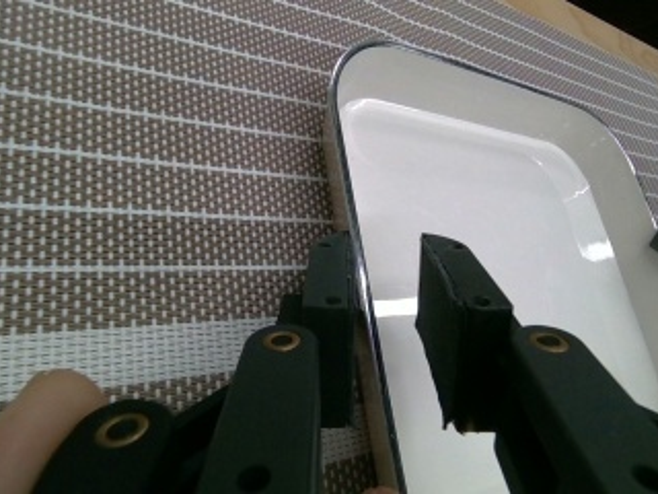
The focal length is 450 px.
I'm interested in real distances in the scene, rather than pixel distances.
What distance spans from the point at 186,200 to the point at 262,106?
39mm

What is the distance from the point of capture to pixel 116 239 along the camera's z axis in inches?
3.77

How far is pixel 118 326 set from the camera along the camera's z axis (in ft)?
0.30

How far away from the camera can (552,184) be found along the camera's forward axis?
0.18 meters

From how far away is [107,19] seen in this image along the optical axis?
0.370 ft

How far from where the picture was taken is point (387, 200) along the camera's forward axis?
13.1cm

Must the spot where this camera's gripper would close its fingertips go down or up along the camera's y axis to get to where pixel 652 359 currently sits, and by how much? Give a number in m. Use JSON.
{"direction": "down", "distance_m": 0.037}

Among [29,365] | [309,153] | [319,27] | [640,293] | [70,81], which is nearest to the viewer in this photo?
[29,365]

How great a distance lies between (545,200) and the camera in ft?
0.58

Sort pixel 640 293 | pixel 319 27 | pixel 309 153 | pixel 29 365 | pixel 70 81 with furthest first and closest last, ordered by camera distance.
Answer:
1. pixel 640 293
2. pixel 319 27
3. pixel 309 153
4. pixel 70 81
5. pixel 29 365

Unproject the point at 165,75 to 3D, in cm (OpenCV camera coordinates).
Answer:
(-4.1, -4.4, 11.5)

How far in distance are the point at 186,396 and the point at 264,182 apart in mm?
56

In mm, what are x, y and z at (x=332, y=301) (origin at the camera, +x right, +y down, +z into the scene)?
(1, 8, 67)

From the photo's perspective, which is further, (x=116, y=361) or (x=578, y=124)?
(x=578, y=124)

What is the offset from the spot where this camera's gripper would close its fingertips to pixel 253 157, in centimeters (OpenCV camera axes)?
(-3.4, -3.1, 0.7)

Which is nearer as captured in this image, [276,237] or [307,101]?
[276,237]

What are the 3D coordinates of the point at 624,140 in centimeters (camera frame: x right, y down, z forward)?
(16.5, -5.9, 24.1)

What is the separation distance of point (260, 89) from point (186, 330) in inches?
2.81

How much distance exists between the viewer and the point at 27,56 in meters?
0.10

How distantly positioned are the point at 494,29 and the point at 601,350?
0.15m

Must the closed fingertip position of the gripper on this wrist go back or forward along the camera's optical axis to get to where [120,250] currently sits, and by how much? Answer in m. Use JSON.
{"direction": "back", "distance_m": 0.017}

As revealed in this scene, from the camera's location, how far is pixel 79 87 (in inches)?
4.06

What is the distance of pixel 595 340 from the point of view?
0.16 metres

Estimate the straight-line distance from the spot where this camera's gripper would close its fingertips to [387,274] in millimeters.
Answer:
7

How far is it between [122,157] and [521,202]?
0.14 meters

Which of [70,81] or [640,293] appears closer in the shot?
[70,81]

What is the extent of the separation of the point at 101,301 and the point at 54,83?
0.05m
